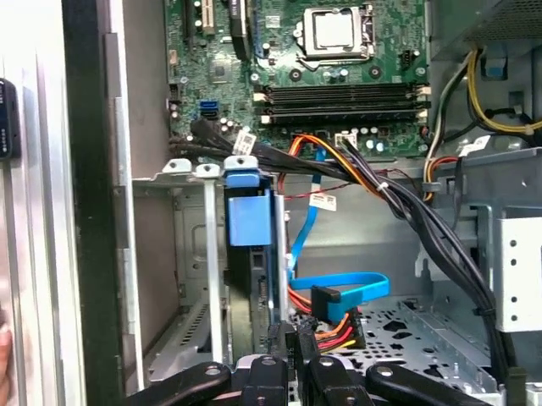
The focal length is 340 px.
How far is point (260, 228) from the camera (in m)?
0.180
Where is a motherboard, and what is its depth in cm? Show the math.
Pixel: (332, 69)
Endpoints: (168, 79), (428, 79)
Apparent span = 428 − 168 = 260 px
Real span ≈ 24.4 cm
Distance from the camera = focal length × real span ÷ apparent span = 340 × 24.4 ÷ 260 = 31.9 cm
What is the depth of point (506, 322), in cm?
17.6
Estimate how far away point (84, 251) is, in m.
0.163
